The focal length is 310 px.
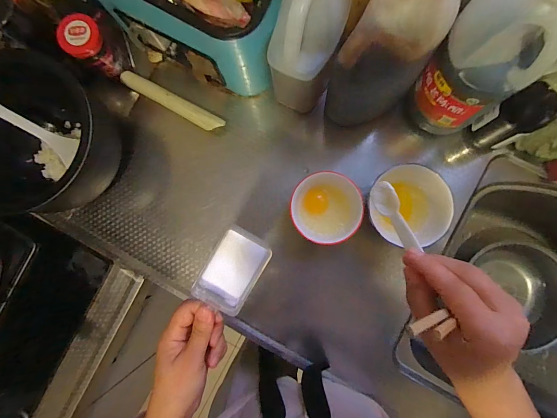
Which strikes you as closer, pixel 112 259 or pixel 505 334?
pixel 505 334

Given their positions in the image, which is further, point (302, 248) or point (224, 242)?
point (302, 248)

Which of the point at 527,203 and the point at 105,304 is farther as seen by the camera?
the point at 527,203

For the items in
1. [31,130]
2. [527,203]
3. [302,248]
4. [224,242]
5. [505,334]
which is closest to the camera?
[505,334]

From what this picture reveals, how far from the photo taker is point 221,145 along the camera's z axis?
59.8cm

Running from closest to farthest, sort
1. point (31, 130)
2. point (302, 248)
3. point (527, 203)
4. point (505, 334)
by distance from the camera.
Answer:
point (505, 334) < point (31, 130) < point (302, 248) < point (527, 203)

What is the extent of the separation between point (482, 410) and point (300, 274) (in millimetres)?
467

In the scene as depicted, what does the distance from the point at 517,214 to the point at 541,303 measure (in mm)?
349

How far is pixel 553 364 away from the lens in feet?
2.306

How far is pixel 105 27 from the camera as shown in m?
0.524

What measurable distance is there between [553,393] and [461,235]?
1.281ft

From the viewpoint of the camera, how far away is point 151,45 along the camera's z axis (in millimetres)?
566

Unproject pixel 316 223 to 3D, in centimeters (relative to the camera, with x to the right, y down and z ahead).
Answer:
(6.4, 2.4, 53.2)

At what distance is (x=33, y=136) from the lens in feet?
1.821

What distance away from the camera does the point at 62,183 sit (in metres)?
0.428

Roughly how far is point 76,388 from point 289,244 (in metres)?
0.477

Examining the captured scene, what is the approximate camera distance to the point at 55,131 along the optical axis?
0.573 m

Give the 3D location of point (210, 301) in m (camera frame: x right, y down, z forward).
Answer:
(-0.071, 0.096, 0.324)

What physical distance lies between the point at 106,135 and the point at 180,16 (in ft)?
0.784

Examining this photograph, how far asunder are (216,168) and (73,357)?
0.426 meters

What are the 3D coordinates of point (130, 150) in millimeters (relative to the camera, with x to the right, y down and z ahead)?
(-273, -108, 576)

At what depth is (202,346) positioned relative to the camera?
31.1 cm

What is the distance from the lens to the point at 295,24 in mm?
373
